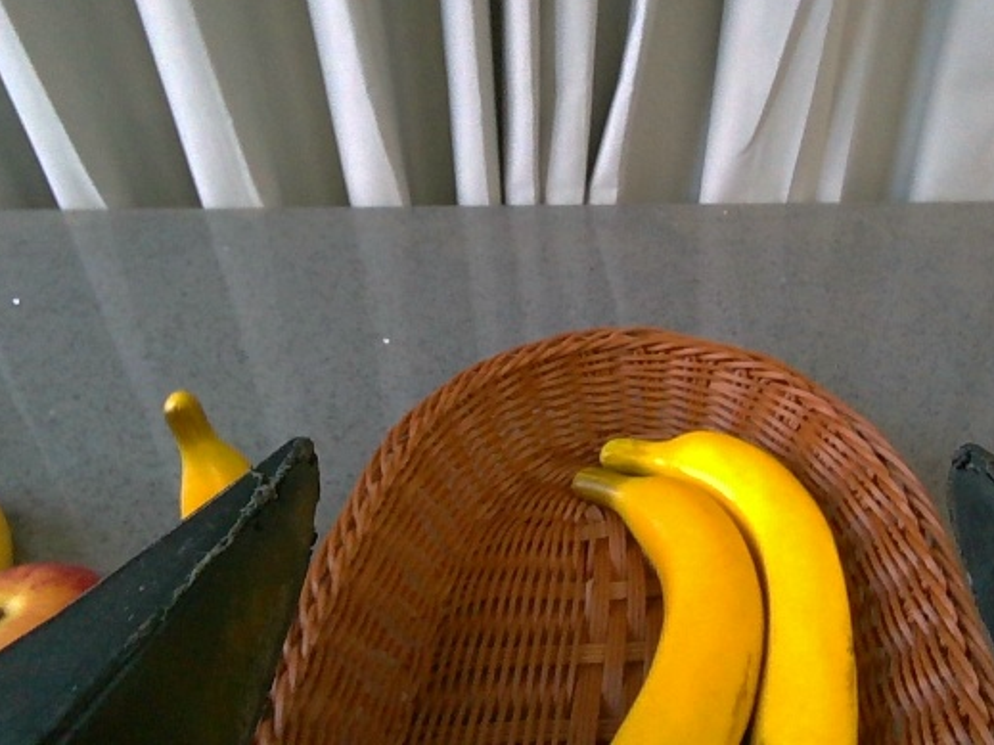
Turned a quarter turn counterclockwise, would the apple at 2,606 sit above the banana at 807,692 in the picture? no
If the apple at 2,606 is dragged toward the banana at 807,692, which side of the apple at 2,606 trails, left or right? left
